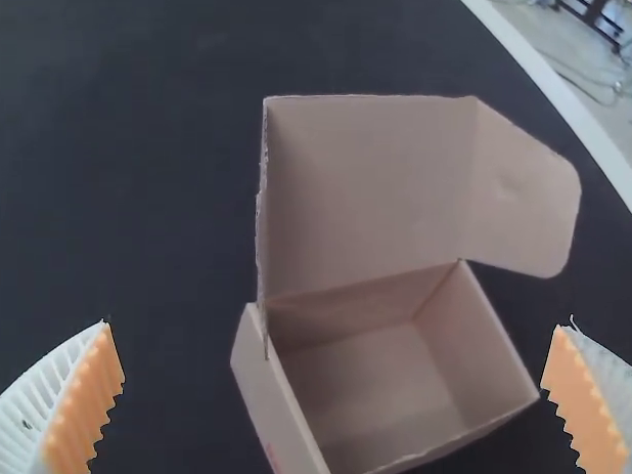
Measured in 3D, the distance from the surface at <65, 388> to the surface at <129, 244> is 36.6 cm.
Measured from the camera, the surface at <129, 244> is 45.0 cm away.
Weighing the surface at <445, 294> against the surface at <65, 388> for camera distance, the nearer is the surface at <65, 388>.
Of the surface at <593, 92> and the surface at <151, 292>, the more distant from the viewpoint is the surface at <593, 92>.
The depth of the surface at <190, 44> is 65.2 cm.
The surface at <379, 324> appears at a camera distance of 45.8 cm.
Measured in 3D, the distance from the surface at <445, 294> to the surface at <190, 44> is 44.3 cm.
The real-world distance between the surface at <379, 324> and the surface at <151, 292> is approximately 18.7 cm.
